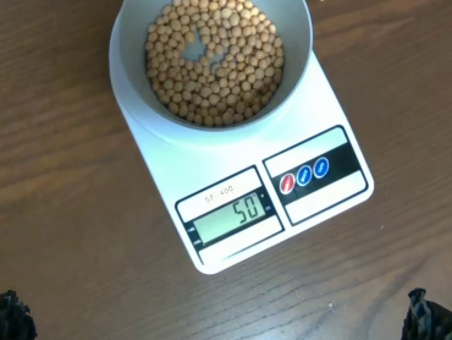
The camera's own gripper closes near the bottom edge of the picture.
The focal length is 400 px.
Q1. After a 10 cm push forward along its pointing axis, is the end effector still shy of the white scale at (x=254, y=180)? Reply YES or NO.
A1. YES

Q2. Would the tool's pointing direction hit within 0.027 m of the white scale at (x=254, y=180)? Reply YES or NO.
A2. NO

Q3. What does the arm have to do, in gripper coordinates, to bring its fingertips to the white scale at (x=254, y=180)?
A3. right: 2.6 cm, down: 5.7 cm, forward: 19.8 cm

